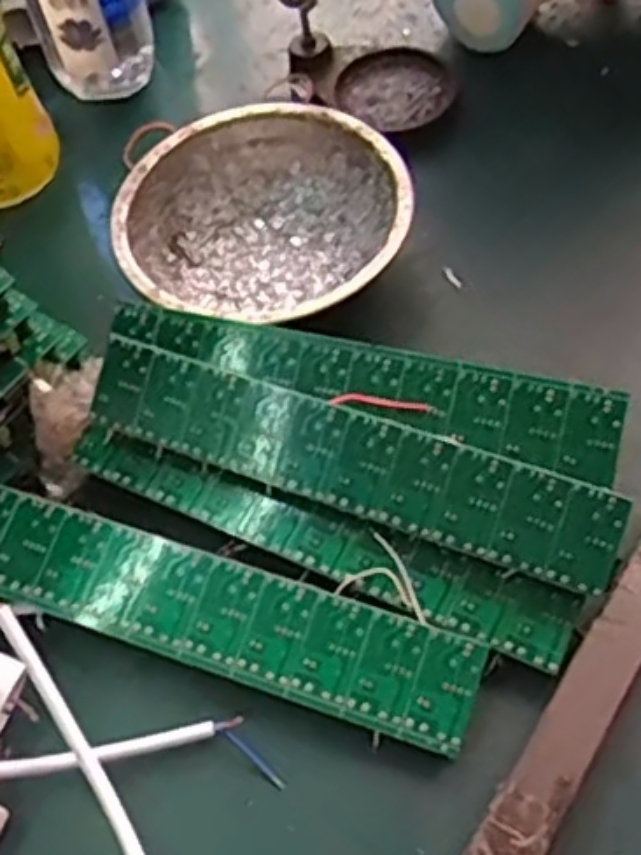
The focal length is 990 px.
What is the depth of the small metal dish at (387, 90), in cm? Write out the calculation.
Endpoints: (332, 92), (457, 92)
Actual size ≈ 6.5 cm
Size in the image = 457 − 332 = 125 px
Distance = focal length × actual size / size in the image = 990 × 6.5 / 125 = 51.5 cm
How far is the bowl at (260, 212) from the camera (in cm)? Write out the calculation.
Endpoints: (109, 216), (414, 216)
Actual size ≈ 13.7 cm
Size in the image = 414 − 109 = 305 px
Distance = focal length × actual size / size in the image = 990 × 13.7 / 305 = 44.5 cm
